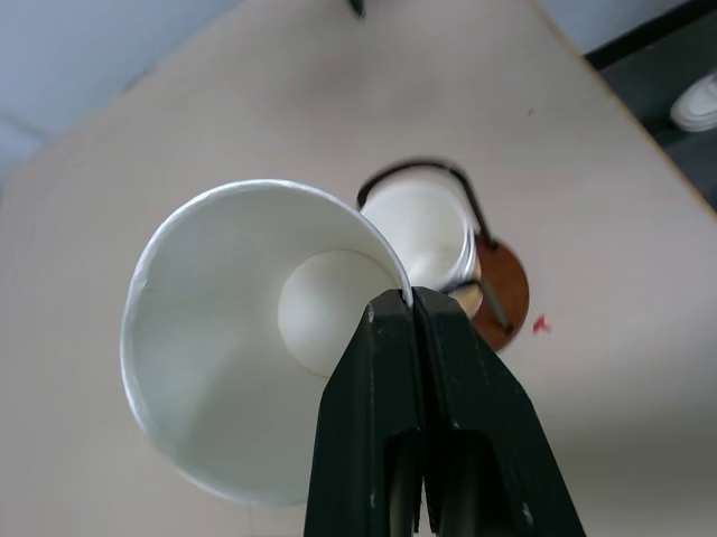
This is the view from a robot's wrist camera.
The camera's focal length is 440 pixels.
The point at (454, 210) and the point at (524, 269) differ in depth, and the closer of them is the point at (454, 210).
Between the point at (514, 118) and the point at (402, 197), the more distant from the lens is the point at (514, 118).
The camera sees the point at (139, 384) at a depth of 3.8 in.
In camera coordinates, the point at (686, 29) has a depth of 37.2 in.
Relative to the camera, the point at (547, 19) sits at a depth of 15.0 in.
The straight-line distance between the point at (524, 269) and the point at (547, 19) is 9.1 in.
